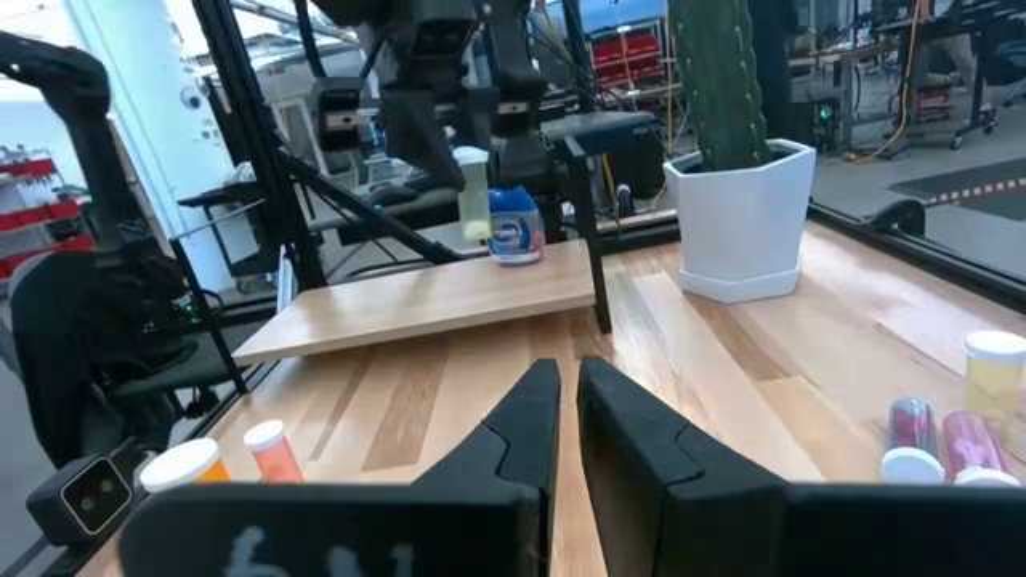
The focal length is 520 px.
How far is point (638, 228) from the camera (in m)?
0.843
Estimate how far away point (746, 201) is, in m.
0.492
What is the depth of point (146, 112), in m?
3.194
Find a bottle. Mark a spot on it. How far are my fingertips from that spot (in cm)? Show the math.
Where the fingertips would meet: at (566, 380), depth ≈ 10.9 cm
Bottle: at (518, 231), depth ≈ 66.9 cm
Forward = object depth − fingertip depth = 66.9 − 10.9 = 56.0 cm
Right of the fingertips ≈ -0.8 cm
Down from the fingertips ≈ -9.6 cm
Straight-line distance = √(forward² + right² + down²) = √(56.0² + (-0.8)² + (-9.6)²) = 56.8 cm
